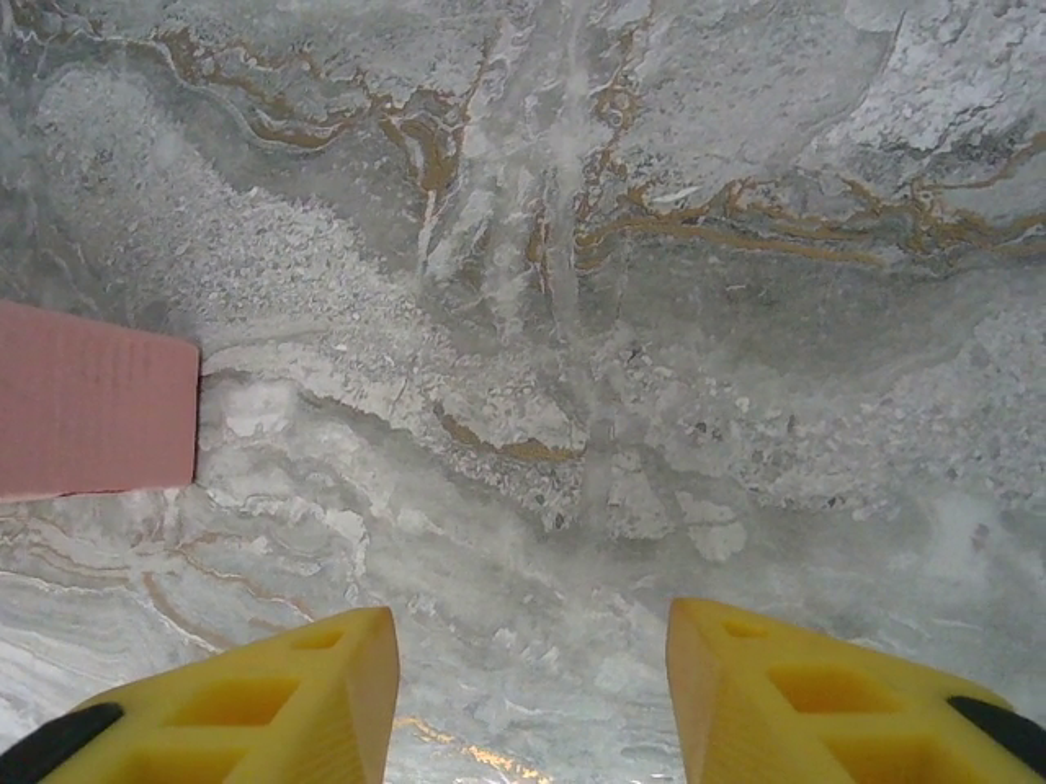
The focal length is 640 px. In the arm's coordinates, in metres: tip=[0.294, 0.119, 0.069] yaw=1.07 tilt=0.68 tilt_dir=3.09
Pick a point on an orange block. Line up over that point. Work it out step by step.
Orange block: at (95, 396)
Spot straight below the gripper: (609, 584)
Gap right in the image: about -0.118 m
Gap up in the image: about 0.046 m
Image right, in the arm's axes = (cos(yaw), sin(yaw)) = (cos(1.07), sin(1.07)) = (0.480, 0.877)
Image up, in the arm's axes = (-sin(yaw), cos(yaw)) = (-0.877, 0.480)
Move = gap right * image right + gap up * image up = -0.118 * (0.480, 0.877) + 0.046 * (-0.877, 0.480) = (-0.097, -0.081) m
Target = tip + move = (0.294, 0.119) + (-0.097, -0.081) = (0.197, 0.038) m
Distance to move = sqrt((-0.097)^2 + (-0.081)^2) = 0.126 m
Lined up already (within 0.02 m)? 0.126 >= 0.02, so no
